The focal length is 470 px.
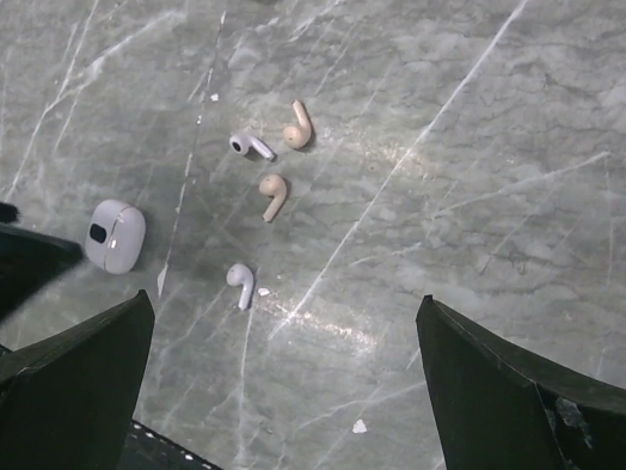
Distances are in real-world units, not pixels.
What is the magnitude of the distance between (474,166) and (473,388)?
19.3cm

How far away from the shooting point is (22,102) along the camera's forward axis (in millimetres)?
413

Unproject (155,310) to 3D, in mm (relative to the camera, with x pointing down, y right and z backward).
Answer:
(57, -120, -353)

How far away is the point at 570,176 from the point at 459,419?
191 mm

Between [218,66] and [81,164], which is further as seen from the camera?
[81,164]

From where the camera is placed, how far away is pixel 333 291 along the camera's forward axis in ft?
0.984

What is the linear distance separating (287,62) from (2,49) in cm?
29.3

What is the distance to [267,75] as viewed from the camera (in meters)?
0.321

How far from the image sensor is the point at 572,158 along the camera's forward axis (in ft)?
0.827

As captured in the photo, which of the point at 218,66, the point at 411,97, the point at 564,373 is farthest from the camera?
the point at 218,66

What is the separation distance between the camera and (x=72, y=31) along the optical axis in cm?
39.1

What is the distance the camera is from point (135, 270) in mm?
361

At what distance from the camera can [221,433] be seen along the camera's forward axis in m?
0.329

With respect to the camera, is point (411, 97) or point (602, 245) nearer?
point (602, 245)

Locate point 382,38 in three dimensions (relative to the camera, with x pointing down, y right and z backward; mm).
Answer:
(-120, 43, -292)

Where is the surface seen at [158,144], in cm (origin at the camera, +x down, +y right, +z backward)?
(-6.9, -11.8, -35.5)

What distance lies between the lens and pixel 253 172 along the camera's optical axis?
12.74 inches

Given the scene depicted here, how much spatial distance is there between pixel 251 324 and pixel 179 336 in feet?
0.205

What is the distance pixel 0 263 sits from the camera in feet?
0.766

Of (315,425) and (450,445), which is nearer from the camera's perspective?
(450,445)

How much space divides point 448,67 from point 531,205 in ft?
0.302

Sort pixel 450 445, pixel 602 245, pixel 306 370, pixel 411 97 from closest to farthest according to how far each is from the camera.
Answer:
1. pixel 450 445
2. pixel 602 245
3. pixel 411 97
4. pixel 306 370

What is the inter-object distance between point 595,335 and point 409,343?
9.8 centimetres
